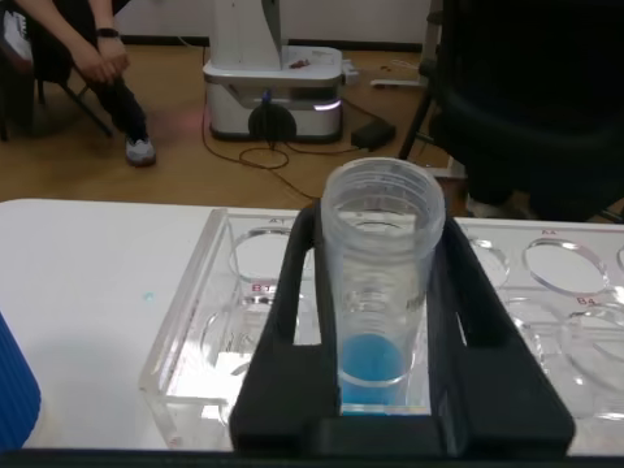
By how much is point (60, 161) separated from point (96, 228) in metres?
1.696

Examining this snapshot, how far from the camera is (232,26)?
1.587m

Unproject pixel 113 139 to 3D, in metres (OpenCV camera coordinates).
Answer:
(-0.851, -0.407, 1.851)

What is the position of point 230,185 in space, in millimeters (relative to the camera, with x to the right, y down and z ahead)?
(-299, -182, 1581)

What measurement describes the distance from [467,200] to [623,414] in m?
1.368

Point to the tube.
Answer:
(380, 221)

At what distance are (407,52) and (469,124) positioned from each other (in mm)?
2247

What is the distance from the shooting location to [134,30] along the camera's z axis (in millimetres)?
2868

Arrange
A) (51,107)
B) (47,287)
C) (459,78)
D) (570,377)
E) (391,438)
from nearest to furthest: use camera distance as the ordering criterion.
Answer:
1. (391,438)
2. (570,377)
3. (47,287)
4. (459,78)
5. (51,107)

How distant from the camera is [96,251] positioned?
0.843 ft

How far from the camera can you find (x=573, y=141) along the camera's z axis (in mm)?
735

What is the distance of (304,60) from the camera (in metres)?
1.756

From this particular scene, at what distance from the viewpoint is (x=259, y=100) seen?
1.720 meters

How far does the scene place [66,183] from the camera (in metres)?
1.598

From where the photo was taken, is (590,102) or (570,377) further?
(590,102)

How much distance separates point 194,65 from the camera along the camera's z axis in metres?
2.533

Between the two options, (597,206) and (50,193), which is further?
(50,193)

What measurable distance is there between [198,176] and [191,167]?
2.97 inches
